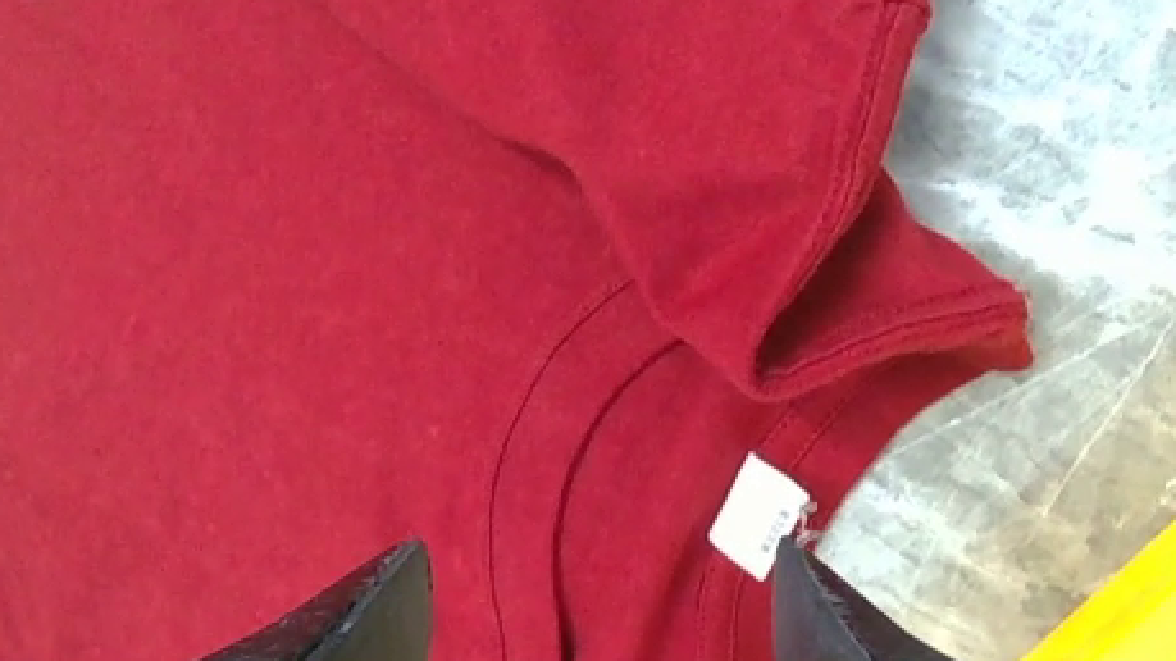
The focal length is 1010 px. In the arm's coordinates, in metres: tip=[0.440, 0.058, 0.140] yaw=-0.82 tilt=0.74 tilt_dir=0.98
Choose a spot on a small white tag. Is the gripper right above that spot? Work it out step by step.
Small white tag: at (762, 511)
Going straight down, the gripper lands at: (711, 442)
Offset right in the image ≈ 0.014 m
Offset up in the image ≈ -0.016 m
Image right, in the arm's axes = (cos(yaw), sin(yaw)) = (cos(-0.82), sin(-0.82)) = (0.682, -0.731)
Image up, in the arm's axes = (-sin(yaw), cos(yaw)) = (0.731, 0.682)
Move = offset right × image right + offset up × image up = 0.014 × (0.682, -0.731) + (-0.016) × (0.731, 0.682) = (-0.002, -0.021) m
Goal = tip + move = (0.440, 0.058) + (-0.002, -0.021) = (0.438, 0.037) m
Length of the move = √((-0.002)² + (-0.021)²) = 0.021 m
Lined up (within 0.02 m)? 0.021 ≥ 0.02, so no
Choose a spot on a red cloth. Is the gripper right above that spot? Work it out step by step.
Red cloth: at (285, 206)
Going straight down, the gripper lands at: (711, 442)
Offset right in the image ≈ -0.121 m
Offset up in the image ≈ 0.064 m
Image right, in the arm's axes = (cos(yaw), sin(yaw)) = (cos(-0.82), sin(-0.82)) = (0.682, -0.731)
Image up, in the arm's axes = (-sin(yaw), cos(yaw)) = (0.731, 0.682)
Move = offset right × image right + offset up × image up = -0.121 × (0.682, -0.731) + 0.064 × (0.731, 0.682) = (-0.036, 0.132) m
Goal = tip + move = (0.440, 0.058) + (-0.036, 0.132) = (0.404, 0.190) m
Length of the move = √((-0.036)² + 0.132²) = 0.137 m
Lined up (within 0.02 m)? 0.137 ≥ 0.02, so no
